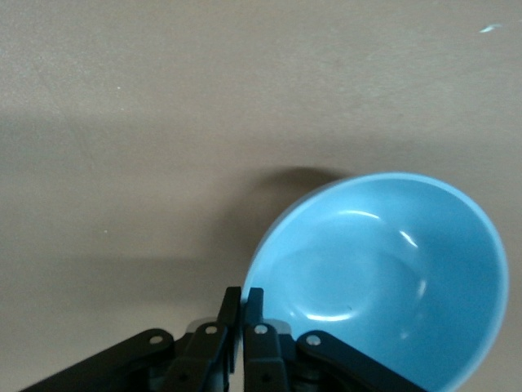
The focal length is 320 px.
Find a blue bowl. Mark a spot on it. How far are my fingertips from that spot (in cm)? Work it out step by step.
Where the fingertips would meet: pixel (243, 319), depth: about 16.4 cm
Blue bowl: pixel (387, 261), depth: about 17.9 cm
Forward = object depth - fingertip depth = 17.9 - 16.4 = 1.5 cm
Right of the fingertips: about 8.0 cm
Down from the fingertips: about -2.7 cm
Total distance = sqrt(forward^2 + right^2 + down^2) = sqrt(1.5^2 + 8.0^2 + (-2.7)^2) = 8.6 cm
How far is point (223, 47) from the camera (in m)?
0.158
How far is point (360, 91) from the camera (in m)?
0.174
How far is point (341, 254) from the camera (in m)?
0.179
